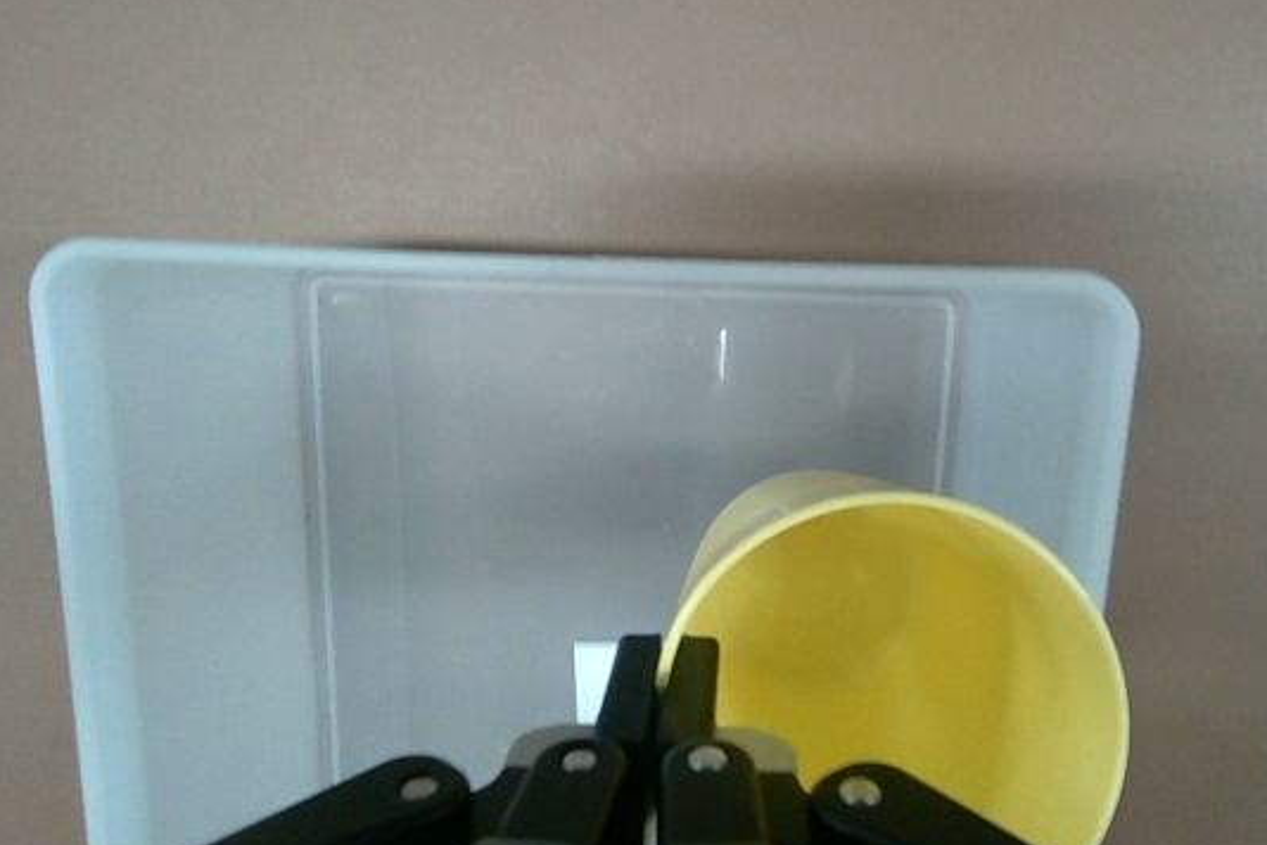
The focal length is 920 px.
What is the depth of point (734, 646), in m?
0.233
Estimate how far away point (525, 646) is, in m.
0.321
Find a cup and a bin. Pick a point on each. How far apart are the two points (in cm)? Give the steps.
Cup: pixel (907, 677), depth ~ 22.4 cm
Bin: pixel (172, 509), depth ~ 30.8 cm
Difference in the image plane ~ 23.3 cm
Depth difference = 30.8 - 22.4 = 8.4 cm
Distance = sqrt(difference in the image plane**2 + depth difference**2) = sqrt(23.3**2 + 8.4**2) = 24.8 cm
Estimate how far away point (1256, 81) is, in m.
0.286
